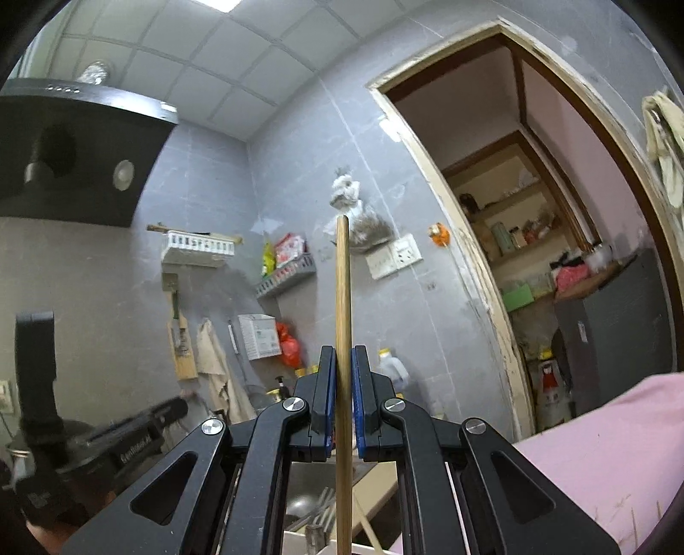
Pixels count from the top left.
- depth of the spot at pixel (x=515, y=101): 1.21 m.
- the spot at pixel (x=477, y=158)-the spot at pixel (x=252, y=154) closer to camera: The spot at pixel (x=252, y=154).
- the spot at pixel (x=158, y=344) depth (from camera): 0.64 m.
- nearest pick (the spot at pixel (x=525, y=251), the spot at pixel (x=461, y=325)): The spot at pixel (x=461, y=325).
